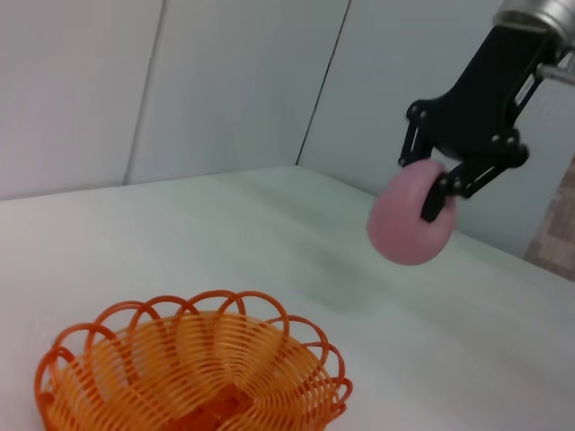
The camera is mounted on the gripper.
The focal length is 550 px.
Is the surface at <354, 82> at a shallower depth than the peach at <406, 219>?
no
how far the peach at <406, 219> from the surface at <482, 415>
14.8 centimetres
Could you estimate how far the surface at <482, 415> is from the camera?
38.8 centimetres
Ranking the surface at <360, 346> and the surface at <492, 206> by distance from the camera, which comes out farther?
the surface at <492, 206>
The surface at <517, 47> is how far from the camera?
36.1 centimetres
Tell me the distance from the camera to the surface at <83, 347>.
32.6 centimetres
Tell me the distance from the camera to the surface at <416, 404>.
37.5 centimetres
